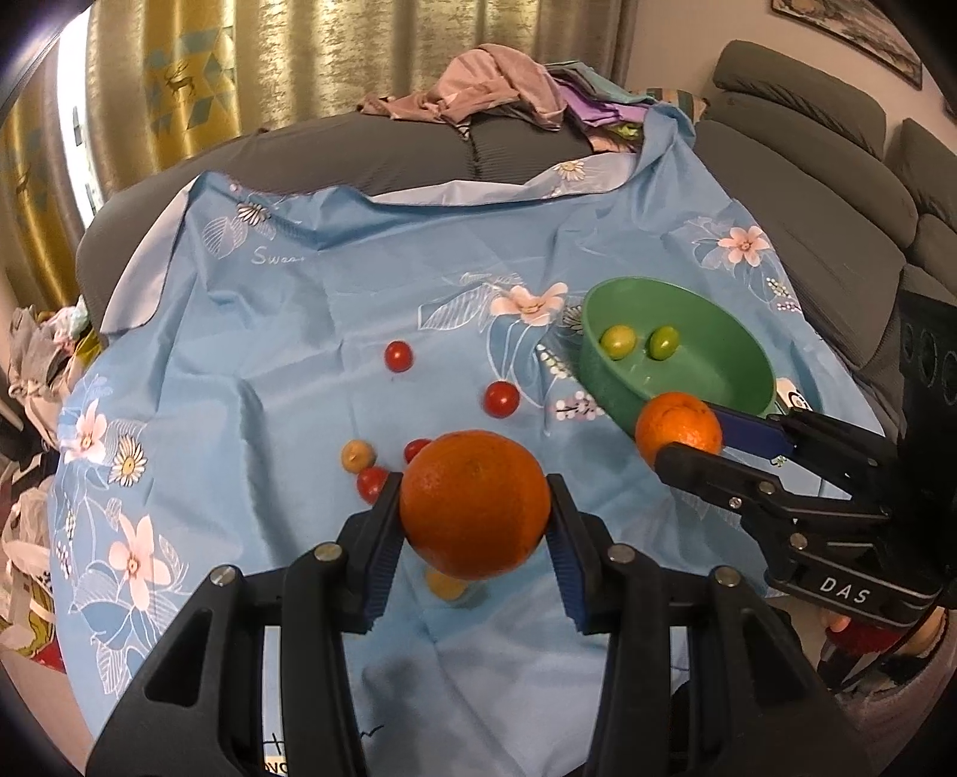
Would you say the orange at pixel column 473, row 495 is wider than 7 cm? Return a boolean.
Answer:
False
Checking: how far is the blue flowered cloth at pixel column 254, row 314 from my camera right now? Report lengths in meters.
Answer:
0.378 m
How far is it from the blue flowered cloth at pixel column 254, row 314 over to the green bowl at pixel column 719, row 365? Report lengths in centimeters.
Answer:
54.5 cm
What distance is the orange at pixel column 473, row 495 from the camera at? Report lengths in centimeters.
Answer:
9.1 cm
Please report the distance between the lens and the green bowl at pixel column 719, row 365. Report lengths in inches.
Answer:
13.7 in
